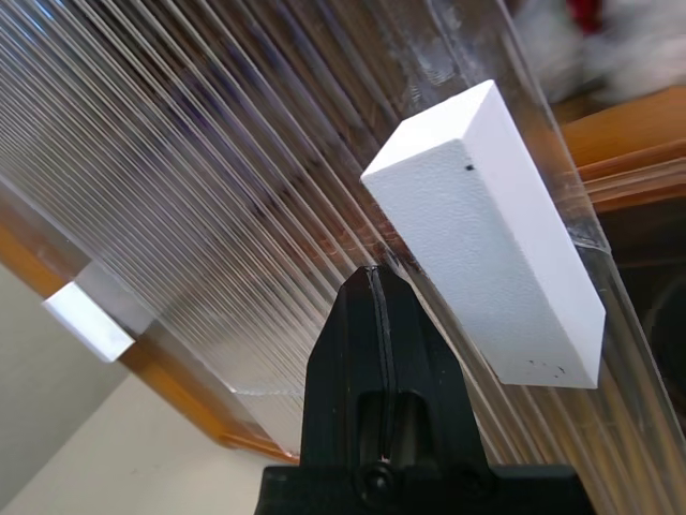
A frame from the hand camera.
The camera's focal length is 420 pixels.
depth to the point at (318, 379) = 2.9 in
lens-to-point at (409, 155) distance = 2.8 in
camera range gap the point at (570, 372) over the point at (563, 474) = 1.0 in
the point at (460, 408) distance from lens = 2.7 in
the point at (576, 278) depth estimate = 3.3 in
